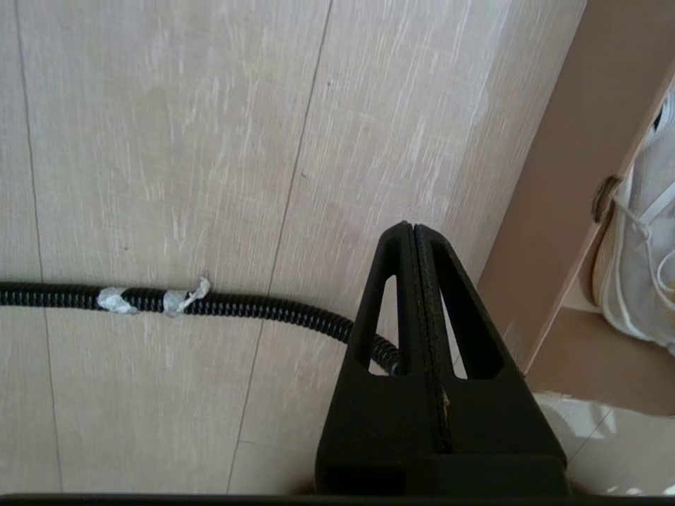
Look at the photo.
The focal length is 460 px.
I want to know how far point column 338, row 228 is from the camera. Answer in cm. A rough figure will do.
41
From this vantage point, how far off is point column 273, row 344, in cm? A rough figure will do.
48
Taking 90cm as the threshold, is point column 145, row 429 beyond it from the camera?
No
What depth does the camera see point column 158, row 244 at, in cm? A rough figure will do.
43
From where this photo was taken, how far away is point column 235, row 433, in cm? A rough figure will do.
55
